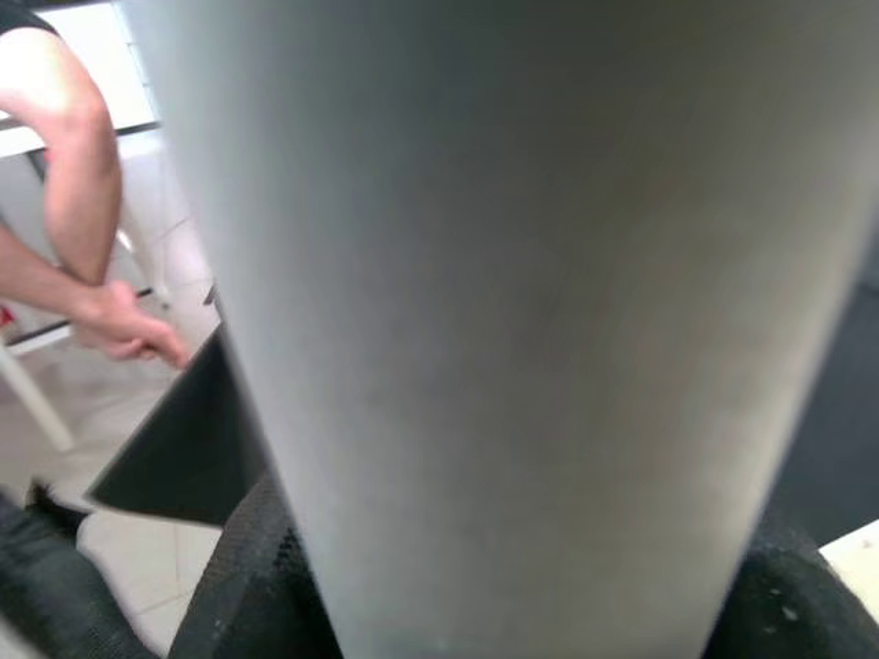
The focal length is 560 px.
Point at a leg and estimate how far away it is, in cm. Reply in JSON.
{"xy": [508, 304], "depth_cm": 4.5}
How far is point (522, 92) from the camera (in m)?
0.038
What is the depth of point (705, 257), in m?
0.042
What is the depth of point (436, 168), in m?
0.041
